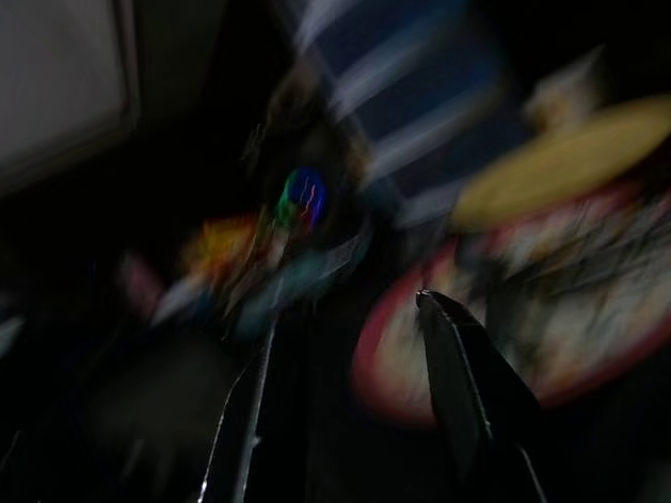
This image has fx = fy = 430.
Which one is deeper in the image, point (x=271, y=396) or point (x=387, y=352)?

Point (x=387, y=352).

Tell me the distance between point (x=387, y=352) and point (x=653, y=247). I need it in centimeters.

Approx. 17.6 centimeters.

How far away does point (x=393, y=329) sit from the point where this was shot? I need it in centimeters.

Approx. 33.5 centimeters.

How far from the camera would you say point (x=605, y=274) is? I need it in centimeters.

Approx. 23.7 centimeters.

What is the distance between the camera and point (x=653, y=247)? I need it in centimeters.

Approx. 23.5 centimeters.

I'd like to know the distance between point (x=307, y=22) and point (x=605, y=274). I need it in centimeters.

Approx. 47.5 centimeters.

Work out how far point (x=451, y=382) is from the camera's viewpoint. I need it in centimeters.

Approx. 7.7 centimeters.

